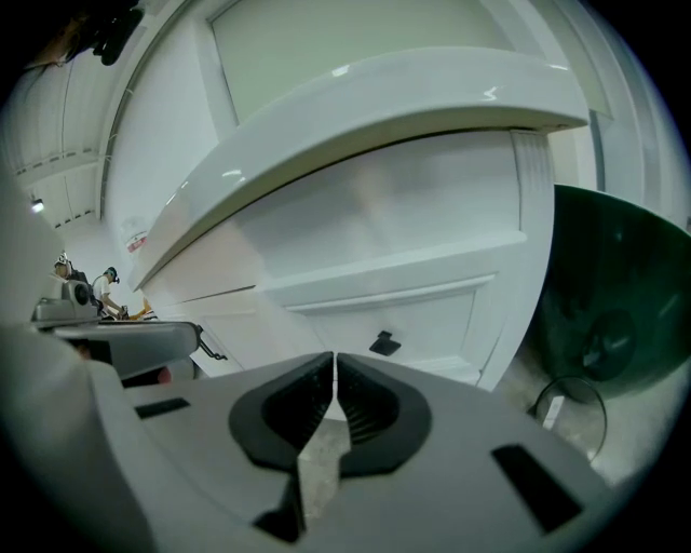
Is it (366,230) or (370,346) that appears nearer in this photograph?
(366,230)

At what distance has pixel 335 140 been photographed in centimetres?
8.3

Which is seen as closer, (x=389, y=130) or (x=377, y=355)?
(x=389, y=130)

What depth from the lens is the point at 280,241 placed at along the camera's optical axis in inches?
6.41

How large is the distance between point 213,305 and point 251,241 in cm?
18.4

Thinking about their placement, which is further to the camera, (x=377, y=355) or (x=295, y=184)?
(x=377, y=355)

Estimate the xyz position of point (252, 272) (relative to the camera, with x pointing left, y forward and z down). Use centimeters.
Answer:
(11.3, 19.3, -0.5)

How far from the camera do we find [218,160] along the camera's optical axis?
9.4cm

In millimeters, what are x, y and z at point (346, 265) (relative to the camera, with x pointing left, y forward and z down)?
(-5, 160, -11)

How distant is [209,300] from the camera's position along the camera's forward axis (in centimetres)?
25.2

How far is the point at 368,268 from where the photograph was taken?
150 mm

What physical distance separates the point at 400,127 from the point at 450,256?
0.106 meters

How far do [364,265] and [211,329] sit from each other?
380 mm

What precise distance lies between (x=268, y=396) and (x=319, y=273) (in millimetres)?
125

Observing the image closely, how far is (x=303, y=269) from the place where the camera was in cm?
17.3

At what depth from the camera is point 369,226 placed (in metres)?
0.137

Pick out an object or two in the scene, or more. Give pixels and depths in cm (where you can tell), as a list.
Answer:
- drawer (416,321): 17.6 cm
- small black knob (385,344): 19.7 cm
- dark green bin (615,298)

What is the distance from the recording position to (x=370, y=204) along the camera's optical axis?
0.420ft
